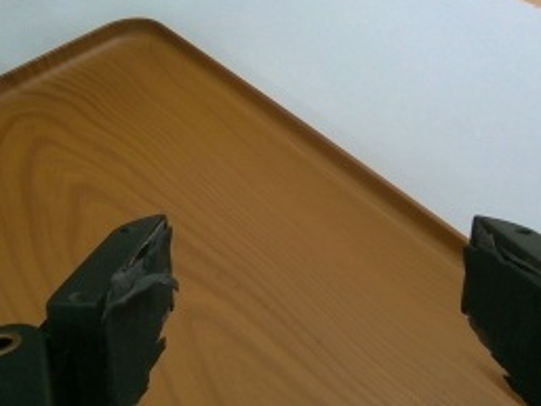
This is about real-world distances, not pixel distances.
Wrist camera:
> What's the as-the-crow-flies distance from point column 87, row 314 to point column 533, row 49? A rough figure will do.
approx. 355 millimeters
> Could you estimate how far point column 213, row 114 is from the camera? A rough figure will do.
approx. 303 millimeters
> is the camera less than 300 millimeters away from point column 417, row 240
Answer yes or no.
yes
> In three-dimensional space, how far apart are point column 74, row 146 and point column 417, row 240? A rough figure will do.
approx. 218 millimeters
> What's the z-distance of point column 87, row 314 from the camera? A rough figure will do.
approx. 68 millimeters
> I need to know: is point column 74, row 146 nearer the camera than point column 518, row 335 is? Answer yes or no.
no
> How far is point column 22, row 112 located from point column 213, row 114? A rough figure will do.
approx. 137 millimeters
